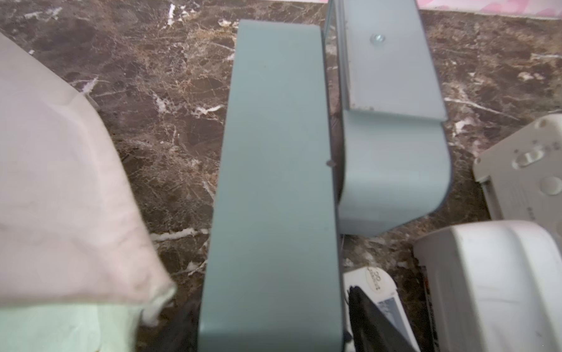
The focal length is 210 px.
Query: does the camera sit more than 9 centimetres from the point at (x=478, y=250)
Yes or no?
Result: yes
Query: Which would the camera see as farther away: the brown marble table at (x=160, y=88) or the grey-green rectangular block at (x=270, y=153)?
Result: the brown marble table
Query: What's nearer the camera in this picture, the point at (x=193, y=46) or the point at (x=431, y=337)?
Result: the point at (x=431, y=337)
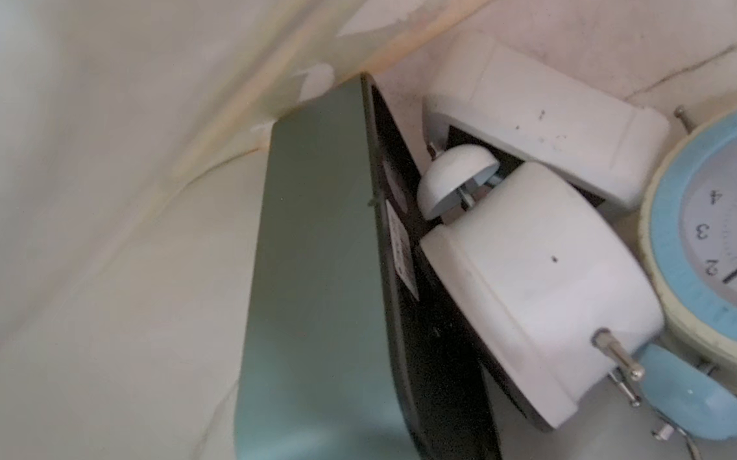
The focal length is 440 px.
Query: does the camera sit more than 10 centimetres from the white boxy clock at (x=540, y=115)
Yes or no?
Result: yes
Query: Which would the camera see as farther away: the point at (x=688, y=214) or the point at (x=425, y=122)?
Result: the point at (x=425, y=122)
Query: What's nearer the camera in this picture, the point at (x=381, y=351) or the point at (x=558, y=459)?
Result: the point at (x=381, y=351)
